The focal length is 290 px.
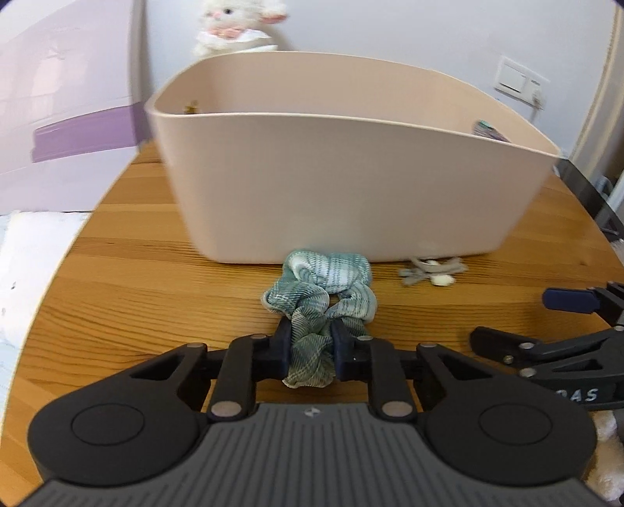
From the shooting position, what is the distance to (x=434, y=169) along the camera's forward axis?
0.143 metres

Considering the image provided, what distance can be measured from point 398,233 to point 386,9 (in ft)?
1.758

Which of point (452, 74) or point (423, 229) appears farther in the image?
point (452, 74)

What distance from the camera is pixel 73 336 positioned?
153 millimetres

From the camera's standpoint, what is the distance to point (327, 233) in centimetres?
17.8

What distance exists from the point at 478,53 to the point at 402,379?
711mm

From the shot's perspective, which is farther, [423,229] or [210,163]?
[423,229]

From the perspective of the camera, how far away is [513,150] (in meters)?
0.135

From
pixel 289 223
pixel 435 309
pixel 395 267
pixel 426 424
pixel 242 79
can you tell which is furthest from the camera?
pixel 242 79

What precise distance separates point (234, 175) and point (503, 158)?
153 millimetres

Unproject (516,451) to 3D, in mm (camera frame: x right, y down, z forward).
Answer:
(41, 40, 38)

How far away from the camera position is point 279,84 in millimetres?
274

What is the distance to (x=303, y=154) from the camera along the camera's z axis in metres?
0.131

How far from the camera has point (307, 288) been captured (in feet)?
0.493

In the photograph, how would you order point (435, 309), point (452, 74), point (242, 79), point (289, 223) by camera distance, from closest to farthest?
point (289, 223)
point (435, 309)
point (242, 79)
point (452, 74)

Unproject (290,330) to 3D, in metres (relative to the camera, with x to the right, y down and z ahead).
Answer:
(-0.011, 0.035, 0.130)

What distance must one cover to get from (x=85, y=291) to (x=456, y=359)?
24.9 centimetres

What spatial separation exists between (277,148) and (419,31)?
0.573 m

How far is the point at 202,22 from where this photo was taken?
1.158ft

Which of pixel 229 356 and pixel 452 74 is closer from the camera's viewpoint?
pixel 229 356

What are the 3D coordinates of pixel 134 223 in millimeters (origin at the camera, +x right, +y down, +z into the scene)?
(-168, -28, 234)

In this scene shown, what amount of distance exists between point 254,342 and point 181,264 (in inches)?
5.30

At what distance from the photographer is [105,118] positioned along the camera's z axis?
45.4 centimetres
